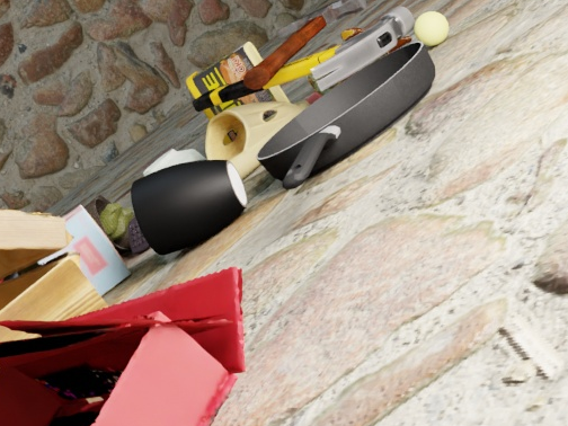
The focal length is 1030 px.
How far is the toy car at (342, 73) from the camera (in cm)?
130.3
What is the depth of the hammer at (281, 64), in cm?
127.9
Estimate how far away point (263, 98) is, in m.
1.443
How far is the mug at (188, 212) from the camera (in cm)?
106.8
